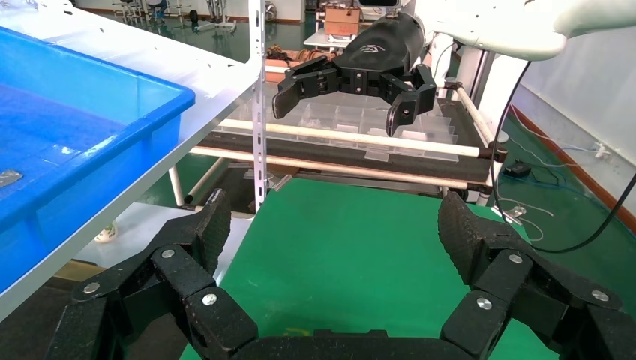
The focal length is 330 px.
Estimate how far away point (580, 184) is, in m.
2.224
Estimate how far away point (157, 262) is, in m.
0.104
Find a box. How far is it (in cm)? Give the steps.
Position in the image: (340, 18)
Edges: (325, 21), (359, 21)
Size in pixels = 359 - 325 = 34 px
Real size ~ 29.4 cm
Distance = focal length * real size / size in pixels = 330 * 29.4 / 34 = 285.4 cm
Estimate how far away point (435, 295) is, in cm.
52.6
